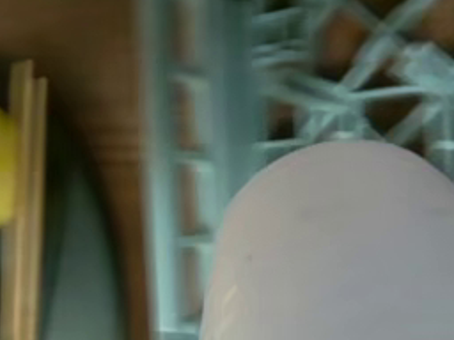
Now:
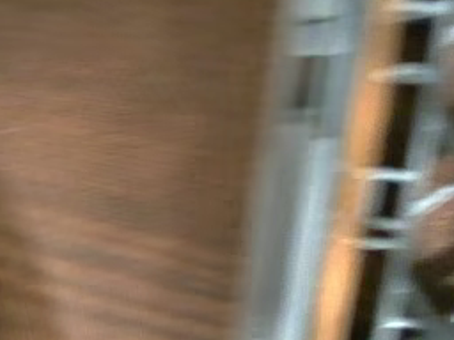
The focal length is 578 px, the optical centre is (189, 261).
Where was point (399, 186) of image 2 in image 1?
[300, 19]
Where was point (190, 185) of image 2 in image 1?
hidden
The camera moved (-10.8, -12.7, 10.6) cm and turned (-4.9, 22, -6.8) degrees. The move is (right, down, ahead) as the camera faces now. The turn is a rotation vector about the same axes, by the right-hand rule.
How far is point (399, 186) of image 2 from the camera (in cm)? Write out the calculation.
Match in image 1: (300, 19)
Lens distortion: small
Corrected for the turn = (300, 19) rotated by (4.9, -22, 6.8) degrees = (108, -37)
Disparity in x = 108 - 399 = -291 px
Pixels from centre = 108 - 189 = -81 px
Depth = (focal length * move right - pixels from centre * move ahead) / disparity = (578 * (-10.8) - (-81) * 10.6) / (-291) = (-6242.4 - (-858.6)) / (-291) = -5383.8 / (-291) = 18.5 cm
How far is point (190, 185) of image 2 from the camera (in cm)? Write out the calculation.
Match in image 1: hidden, so can't triangulate
Estimated depth ~ 21.7 cm
